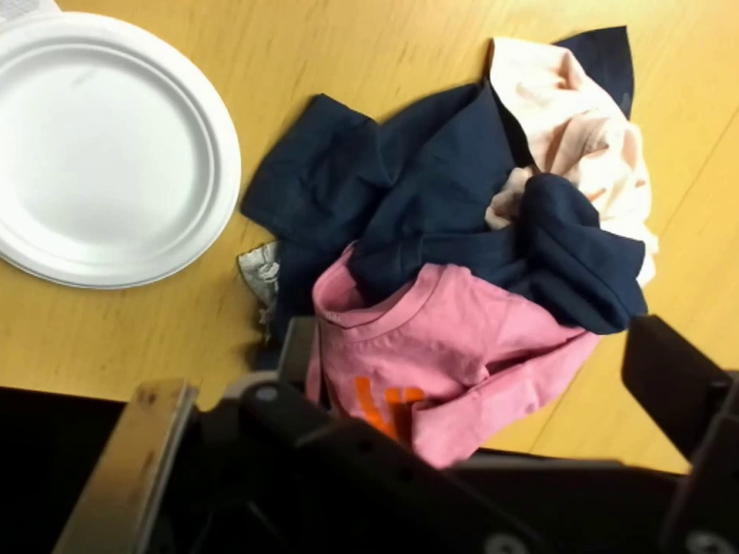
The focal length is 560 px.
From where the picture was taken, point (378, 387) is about 39.2 centimeters away.
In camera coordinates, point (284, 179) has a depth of 39.4 centimeters.
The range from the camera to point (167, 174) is 37.7 centimeters.
